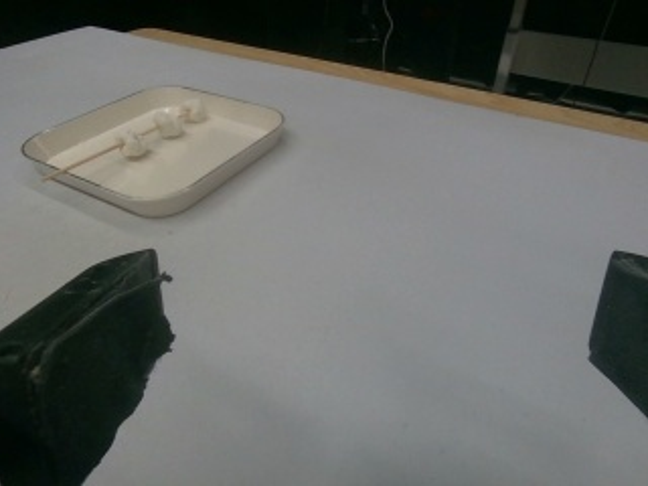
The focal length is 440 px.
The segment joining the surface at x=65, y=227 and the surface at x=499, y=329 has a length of 0.253 metres.
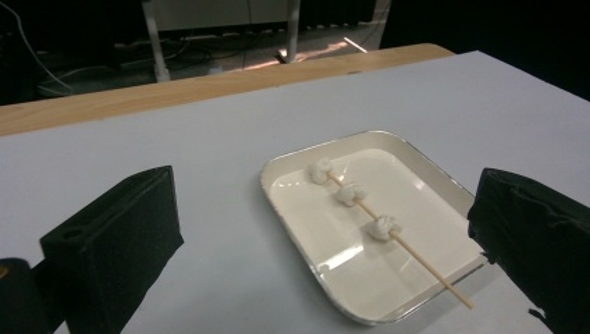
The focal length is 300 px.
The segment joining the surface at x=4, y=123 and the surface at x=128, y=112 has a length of 0.121 metres.
